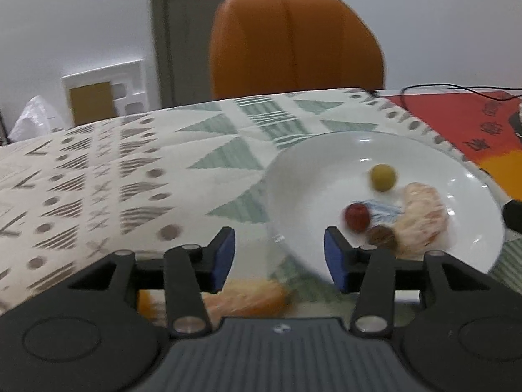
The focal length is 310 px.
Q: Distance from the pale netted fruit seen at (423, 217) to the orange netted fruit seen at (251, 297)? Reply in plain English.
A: approx 15.3 centimetres
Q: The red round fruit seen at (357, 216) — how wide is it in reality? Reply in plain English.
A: Just about 2.3 centimetres.
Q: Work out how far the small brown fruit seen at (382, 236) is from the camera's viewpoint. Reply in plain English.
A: About 21.5 centimetres from the camera.
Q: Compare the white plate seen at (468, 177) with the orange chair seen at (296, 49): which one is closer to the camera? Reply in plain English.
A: The white plate is closer.
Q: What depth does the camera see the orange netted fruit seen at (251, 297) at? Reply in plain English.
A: The orange netted fruit seen at (251, 297) sits about 18.1 centimetres away.
